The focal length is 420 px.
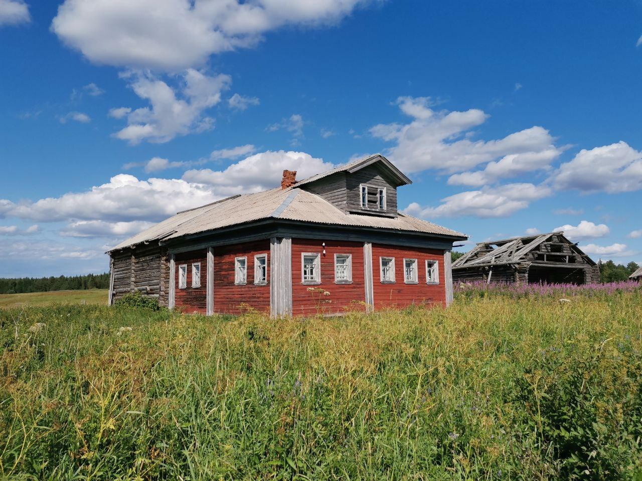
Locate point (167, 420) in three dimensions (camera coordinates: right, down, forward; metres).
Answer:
(-1.22, 1.43, 3.33)

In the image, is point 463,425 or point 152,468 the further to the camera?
point 463,425

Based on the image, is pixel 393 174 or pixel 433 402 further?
pixel 393 174

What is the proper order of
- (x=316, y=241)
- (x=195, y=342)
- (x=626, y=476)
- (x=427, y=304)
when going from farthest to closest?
1. (x=427, y=304)
2. (x=316, y=241)
3. (x=195, y=342)
4. (x=626, y=476)

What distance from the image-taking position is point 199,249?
64.3 feet

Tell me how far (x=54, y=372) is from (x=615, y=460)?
5.13 meters

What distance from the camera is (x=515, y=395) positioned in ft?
13.1

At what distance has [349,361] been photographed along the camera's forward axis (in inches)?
160

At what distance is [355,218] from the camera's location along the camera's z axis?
18375mm

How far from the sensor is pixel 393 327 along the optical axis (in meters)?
7.25

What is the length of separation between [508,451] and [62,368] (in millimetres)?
4657

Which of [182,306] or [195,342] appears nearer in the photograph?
[195,342]

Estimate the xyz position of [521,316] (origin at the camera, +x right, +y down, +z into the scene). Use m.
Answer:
(4.41, 1.68, 9.23)

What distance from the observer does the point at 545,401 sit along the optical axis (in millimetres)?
3787

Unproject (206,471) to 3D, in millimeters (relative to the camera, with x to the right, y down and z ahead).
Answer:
(-769, 1556, 2828)

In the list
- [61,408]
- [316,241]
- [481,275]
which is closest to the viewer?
[61,408]

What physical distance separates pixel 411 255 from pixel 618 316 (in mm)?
11078

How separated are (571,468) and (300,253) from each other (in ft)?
43.8

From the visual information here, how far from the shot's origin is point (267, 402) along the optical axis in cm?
369

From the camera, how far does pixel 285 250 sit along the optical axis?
51.0 feet

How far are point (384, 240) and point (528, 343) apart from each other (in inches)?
536

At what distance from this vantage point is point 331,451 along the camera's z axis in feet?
10.4

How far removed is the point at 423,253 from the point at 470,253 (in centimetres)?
1363
